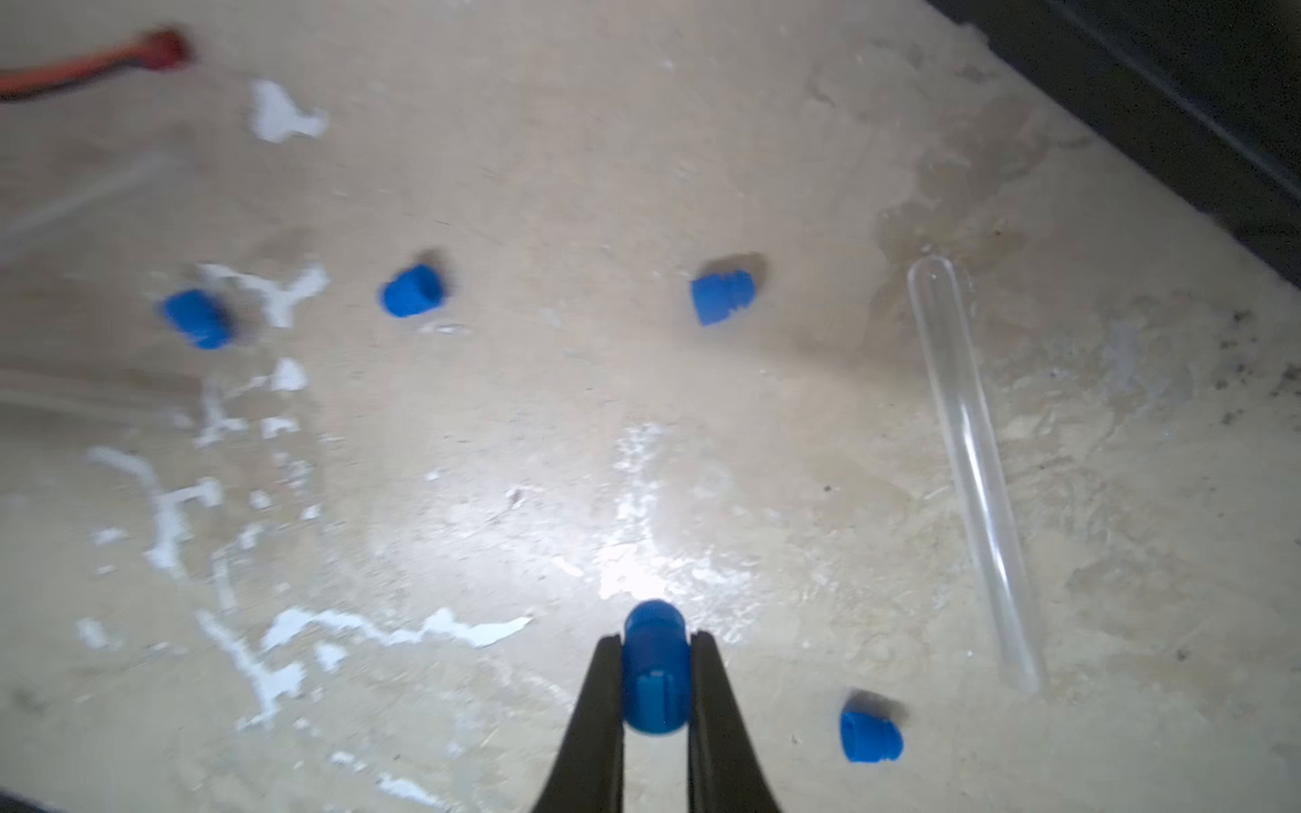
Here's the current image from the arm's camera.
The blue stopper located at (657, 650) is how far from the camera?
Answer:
8.8 centimetres
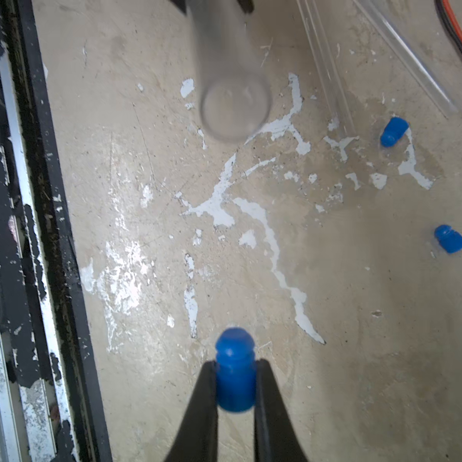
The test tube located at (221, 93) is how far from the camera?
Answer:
23.8 centimetres
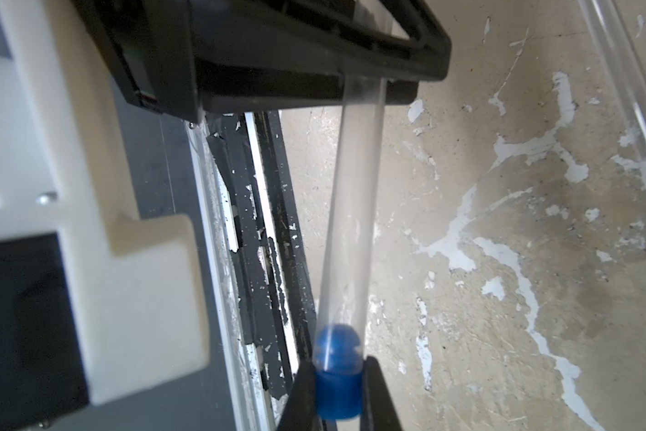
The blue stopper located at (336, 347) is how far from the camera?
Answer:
8.6 centimetres
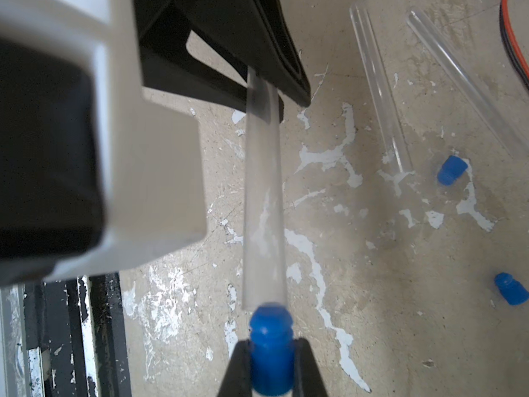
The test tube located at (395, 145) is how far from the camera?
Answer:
25.2 centimetres
